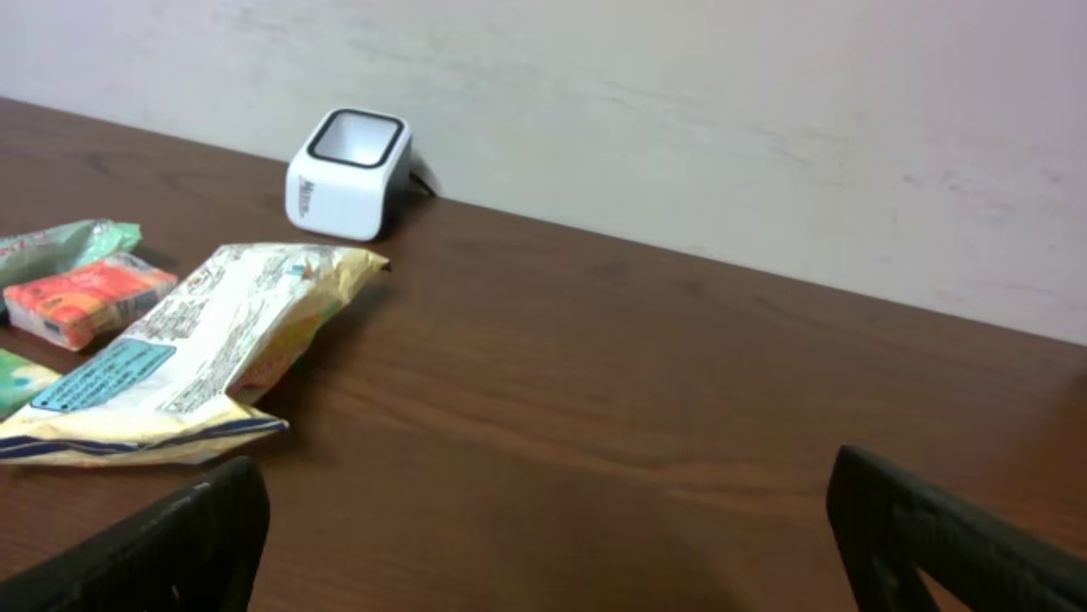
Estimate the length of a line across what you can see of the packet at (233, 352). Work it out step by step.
True span ≈ 19.2 cm
Opposite edges: (94, 464), (362, 250)
Span in pixels = sqrt((362 - 94)^2 + (464 - 250)^2) = 343 px
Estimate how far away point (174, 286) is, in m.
0.362
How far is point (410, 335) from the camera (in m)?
0.399
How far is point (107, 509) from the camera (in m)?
0.251
